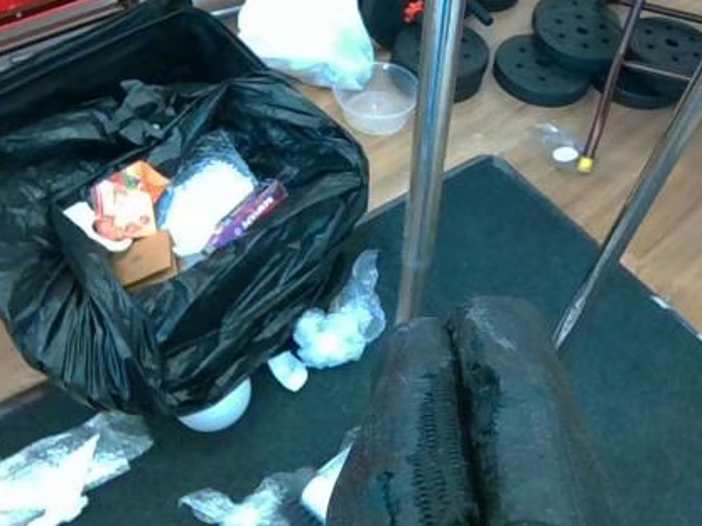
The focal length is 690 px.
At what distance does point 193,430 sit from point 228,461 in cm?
6.6

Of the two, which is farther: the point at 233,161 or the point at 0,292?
the point at 233,161

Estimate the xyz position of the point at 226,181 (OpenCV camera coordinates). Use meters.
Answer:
(-0.179, -0.122, 1.029)

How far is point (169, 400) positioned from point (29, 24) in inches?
28.47

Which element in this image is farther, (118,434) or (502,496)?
(118,434)

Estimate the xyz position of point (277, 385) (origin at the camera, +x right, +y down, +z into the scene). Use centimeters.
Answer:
(-9.9, 17.0, 98.5)

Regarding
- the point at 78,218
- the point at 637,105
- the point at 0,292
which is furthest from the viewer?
the point at 637,105

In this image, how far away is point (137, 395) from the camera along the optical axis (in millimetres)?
814

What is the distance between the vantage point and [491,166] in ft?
4.167

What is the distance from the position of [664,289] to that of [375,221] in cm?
51.7

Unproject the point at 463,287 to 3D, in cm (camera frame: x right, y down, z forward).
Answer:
(18.5, 3.9, 109.9)

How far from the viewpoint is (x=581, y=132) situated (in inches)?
52.99

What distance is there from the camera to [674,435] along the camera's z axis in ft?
3.227

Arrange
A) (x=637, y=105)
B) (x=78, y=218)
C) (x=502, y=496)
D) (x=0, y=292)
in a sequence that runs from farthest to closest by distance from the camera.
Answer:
(x=637, y=105) → (x=78, y=218) → (x=0, y=292) → (x=502, y=496)

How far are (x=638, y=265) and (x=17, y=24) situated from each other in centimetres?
113.1

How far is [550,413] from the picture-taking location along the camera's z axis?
69 mm

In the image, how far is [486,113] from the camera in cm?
137.1

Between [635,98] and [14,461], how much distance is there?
1280 millimetres

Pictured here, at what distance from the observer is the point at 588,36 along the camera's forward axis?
1437mm

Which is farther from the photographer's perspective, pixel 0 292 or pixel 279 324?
pixel 279 324

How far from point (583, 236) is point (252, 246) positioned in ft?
1.977

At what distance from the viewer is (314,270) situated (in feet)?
3.169

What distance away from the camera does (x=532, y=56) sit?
4.677 ft
